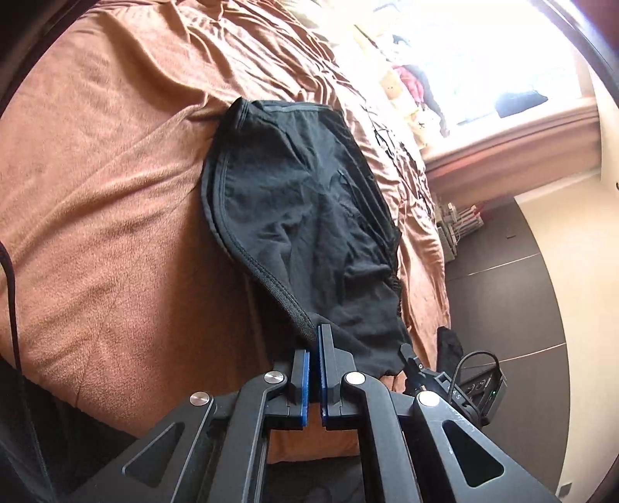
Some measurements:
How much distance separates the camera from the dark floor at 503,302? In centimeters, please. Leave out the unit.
125

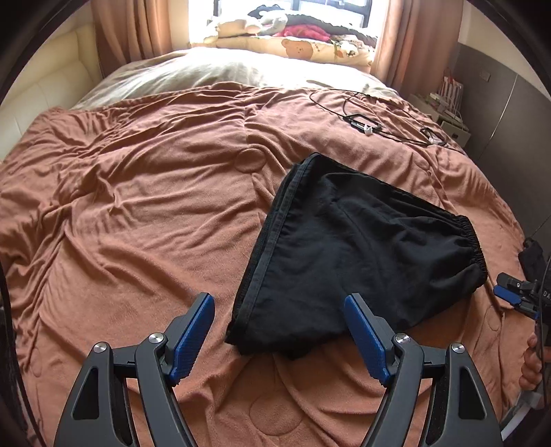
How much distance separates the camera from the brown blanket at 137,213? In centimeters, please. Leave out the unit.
29

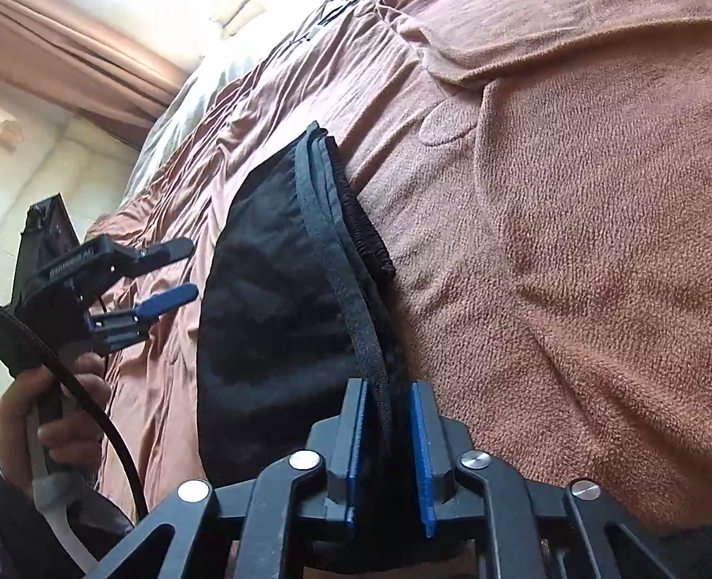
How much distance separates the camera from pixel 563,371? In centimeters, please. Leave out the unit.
12

